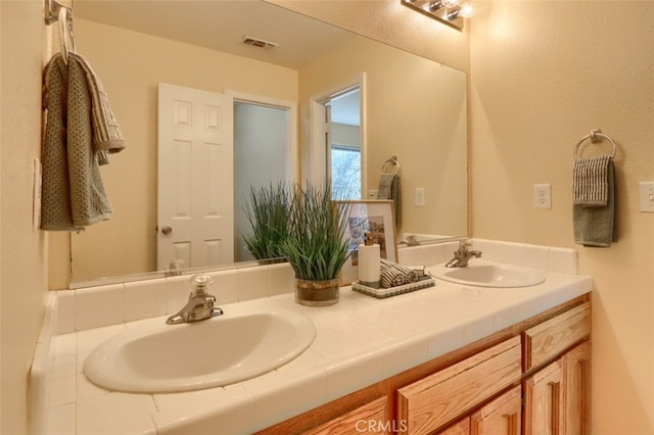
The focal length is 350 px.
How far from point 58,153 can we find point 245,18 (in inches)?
31.2

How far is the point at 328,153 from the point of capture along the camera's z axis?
4.73 feet

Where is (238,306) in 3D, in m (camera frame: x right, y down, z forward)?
(-0.27, 0.27, 1.08)

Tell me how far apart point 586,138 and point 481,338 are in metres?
0.98

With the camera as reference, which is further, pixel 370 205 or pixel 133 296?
pixel 370 205

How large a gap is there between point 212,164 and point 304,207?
0.33 metres

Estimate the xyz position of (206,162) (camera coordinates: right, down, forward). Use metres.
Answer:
(-0.39, -0.18, 1.15)

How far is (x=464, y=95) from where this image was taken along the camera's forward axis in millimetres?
1848

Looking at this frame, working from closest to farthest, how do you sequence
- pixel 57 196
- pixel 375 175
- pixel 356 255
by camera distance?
1. pixel 57 196
2. pixel 356 255
3. pixel 375 175

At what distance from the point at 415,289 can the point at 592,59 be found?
1146 mm

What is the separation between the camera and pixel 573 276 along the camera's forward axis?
1.41 metres

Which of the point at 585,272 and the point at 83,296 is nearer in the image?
the point at 83,296

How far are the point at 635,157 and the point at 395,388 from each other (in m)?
1.22

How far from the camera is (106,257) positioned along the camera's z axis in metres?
0.98

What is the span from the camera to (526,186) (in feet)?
5.27

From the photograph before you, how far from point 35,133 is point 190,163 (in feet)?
1.77

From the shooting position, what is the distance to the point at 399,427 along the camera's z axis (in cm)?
78

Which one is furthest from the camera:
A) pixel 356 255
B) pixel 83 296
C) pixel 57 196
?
pixel 356 255

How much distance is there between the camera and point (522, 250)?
1626mm

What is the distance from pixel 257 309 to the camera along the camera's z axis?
3.39 ft

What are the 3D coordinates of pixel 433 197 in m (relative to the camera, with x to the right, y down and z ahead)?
(0.54, -0.10, 1.79)

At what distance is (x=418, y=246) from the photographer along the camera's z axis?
1650mm

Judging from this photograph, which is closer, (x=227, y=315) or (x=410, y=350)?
(x=410, y=350)
